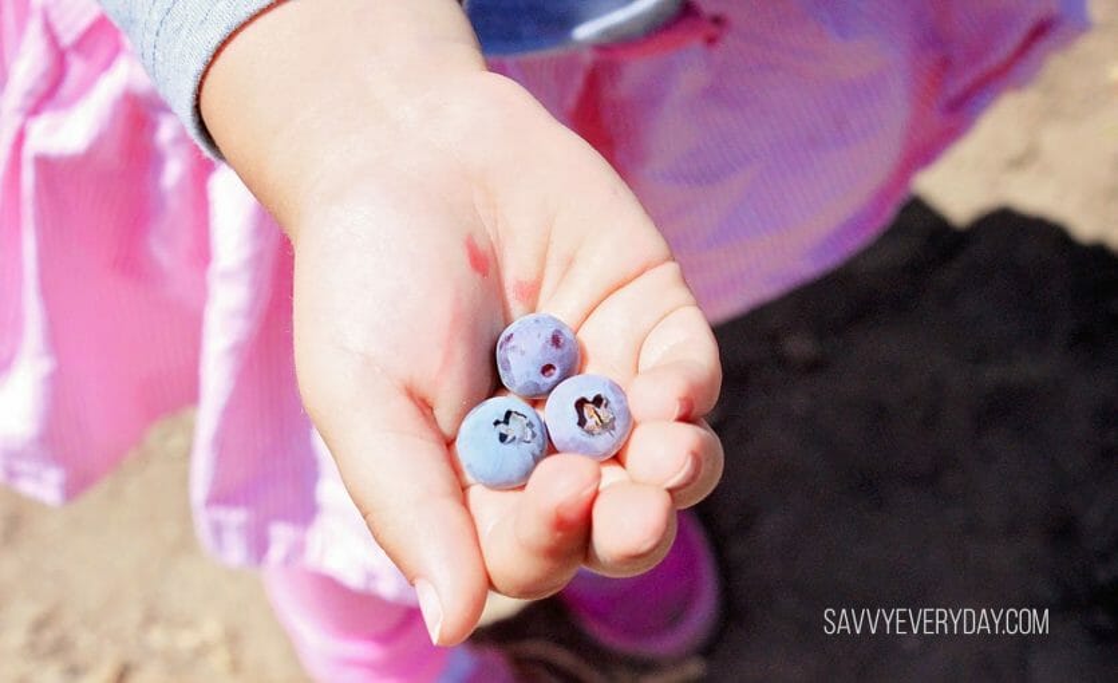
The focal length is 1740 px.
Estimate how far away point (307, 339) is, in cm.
24.9
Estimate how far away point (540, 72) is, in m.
0.312
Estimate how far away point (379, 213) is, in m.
0.253
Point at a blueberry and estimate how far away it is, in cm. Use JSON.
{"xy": [501, 442], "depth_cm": 24.6}
